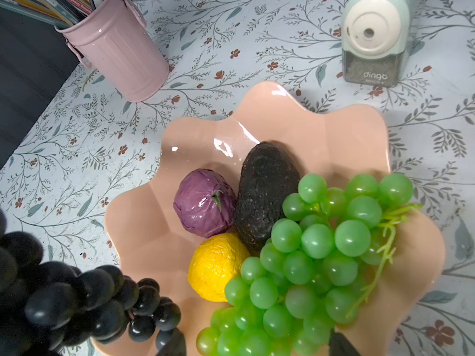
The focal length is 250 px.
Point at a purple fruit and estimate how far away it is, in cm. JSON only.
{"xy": [204, 200], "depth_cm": 19.8}
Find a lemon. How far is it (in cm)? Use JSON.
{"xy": [218, 257], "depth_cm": 18.4}
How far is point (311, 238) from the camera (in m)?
0.134
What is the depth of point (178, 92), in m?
0.371
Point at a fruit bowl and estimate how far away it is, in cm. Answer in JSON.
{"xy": [337, 145], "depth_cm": 20.1}
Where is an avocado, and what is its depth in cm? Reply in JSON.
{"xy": [269, 179], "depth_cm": 19.0}
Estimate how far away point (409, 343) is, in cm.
17.3
